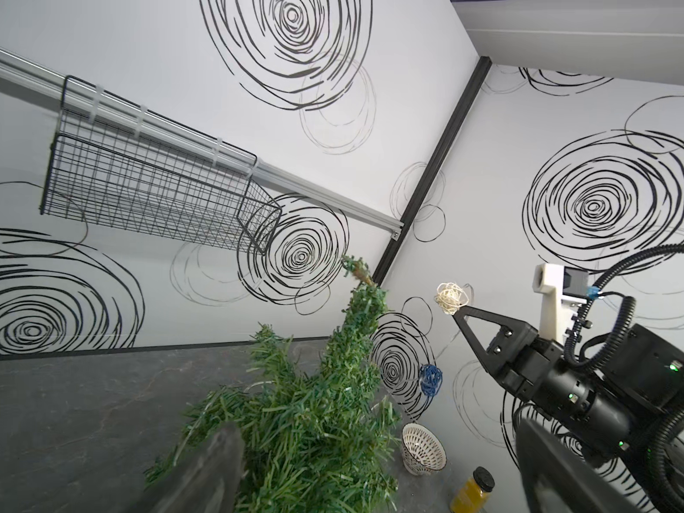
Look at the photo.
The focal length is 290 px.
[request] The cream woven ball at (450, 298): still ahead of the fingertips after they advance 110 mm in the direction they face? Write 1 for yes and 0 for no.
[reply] 1
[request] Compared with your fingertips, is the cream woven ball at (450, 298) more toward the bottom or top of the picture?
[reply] Top.
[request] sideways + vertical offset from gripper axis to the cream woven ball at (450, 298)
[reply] Right 83 mm and down 95 mm.
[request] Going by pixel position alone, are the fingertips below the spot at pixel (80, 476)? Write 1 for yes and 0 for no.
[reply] 0.
